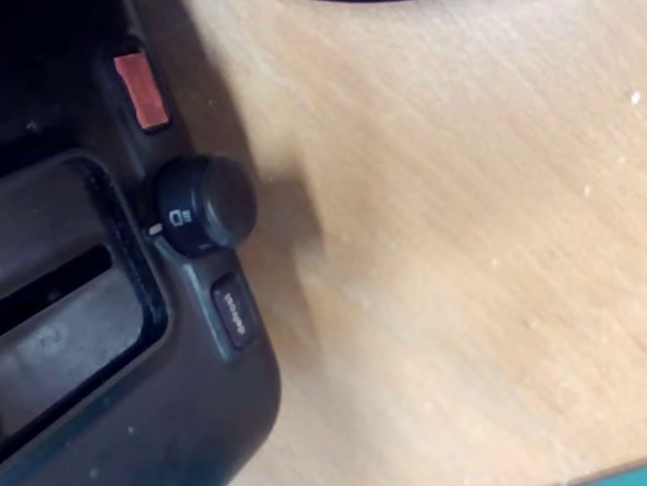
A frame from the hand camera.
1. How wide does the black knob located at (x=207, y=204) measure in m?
Roughly 0.037 m.
